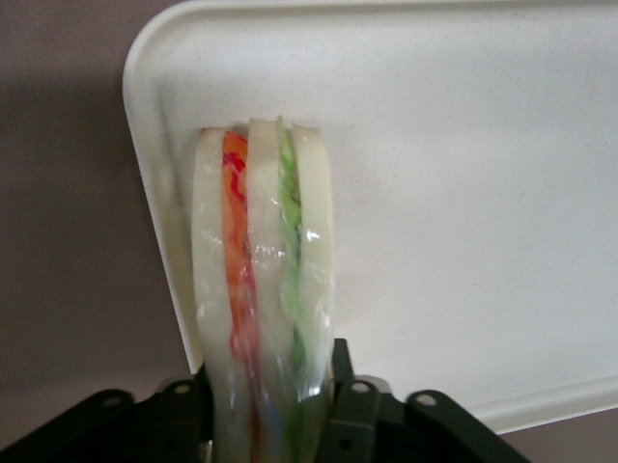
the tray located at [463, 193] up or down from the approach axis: Up
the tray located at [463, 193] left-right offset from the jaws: Right: 4 in
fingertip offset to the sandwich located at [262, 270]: Left: 0 in, up: 2 in, back: 2 in
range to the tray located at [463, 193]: 7 in
